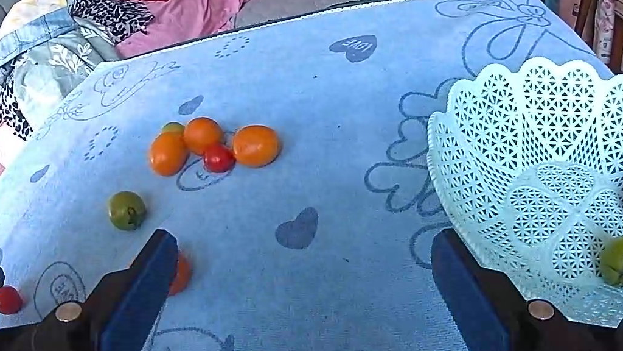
Query: To reach the pale lattice basket near [536, 152], does the green tomato near [128, 210] need to go left or right, judging by the image?
Result: Right.
Query: To end up at the pale lattice basket near [536, 152], should the orange near [256, 144] be nudged left or right?
Result: Right.
Query: Which direction, right or left, would a robot push the pale lattice basket near [536, 152] to get it to the small red tomato near [219, 161]?
Result: Left.
Query: Is the green tomato near [128, 210] down or up from the pale lattice basket near [536, 152] as it appears in the image?
Result: Down.
Query: Can you tell me if the orange near [256, 144] is too wide for a gripper that opens to 0.019 m?
Result: Yes.
